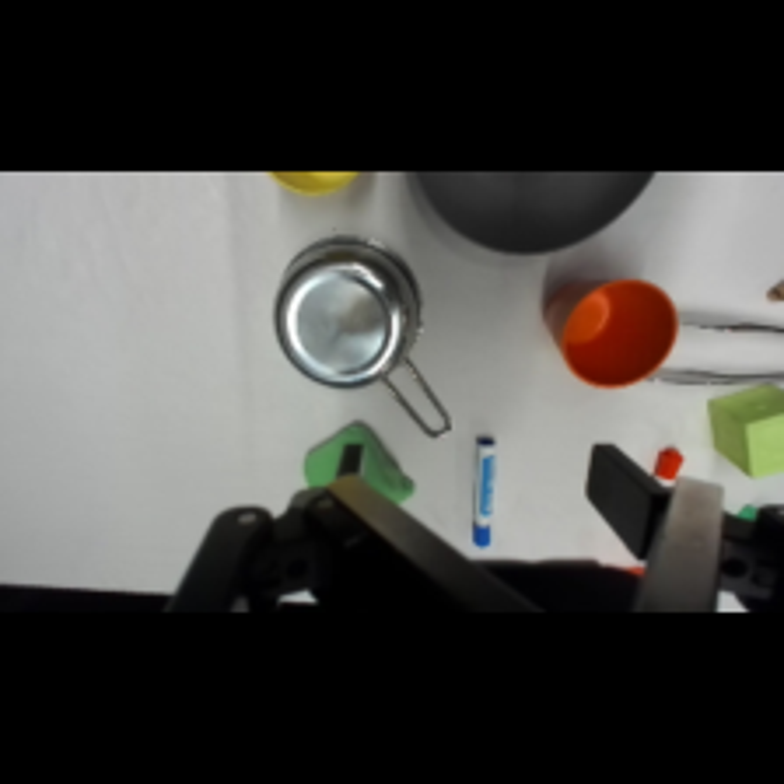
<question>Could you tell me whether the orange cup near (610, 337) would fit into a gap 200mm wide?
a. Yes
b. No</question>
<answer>a.</answer>
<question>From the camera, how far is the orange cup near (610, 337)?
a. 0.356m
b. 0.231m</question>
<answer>a.</answer>
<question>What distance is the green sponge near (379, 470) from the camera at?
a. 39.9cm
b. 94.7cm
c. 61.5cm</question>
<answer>a.</answer>
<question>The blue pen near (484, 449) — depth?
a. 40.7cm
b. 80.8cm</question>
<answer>a.</answer>
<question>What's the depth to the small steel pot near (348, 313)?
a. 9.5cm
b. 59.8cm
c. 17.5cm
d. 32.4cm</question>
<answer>d.</answer>
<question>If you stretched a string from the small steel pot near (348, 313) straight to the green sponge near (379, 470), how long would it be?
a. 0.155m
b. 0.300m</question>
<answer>a.</answer>
